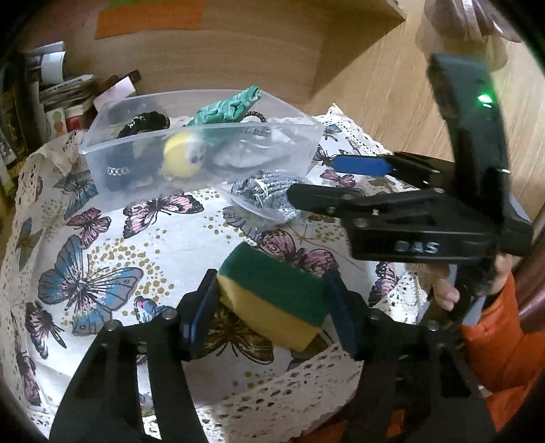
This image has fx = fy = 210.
Q: How far into the scene is point [343, 369], counting from the camera?
A: Looks like 10.2 centimeters.
Q: Tell me whether point [330, 238] is closer to the camera than point [347, 104].
A: yes
Q: which one is more distant point [277, 182] or point [122, 317]
A: Farther: point [277, 182]
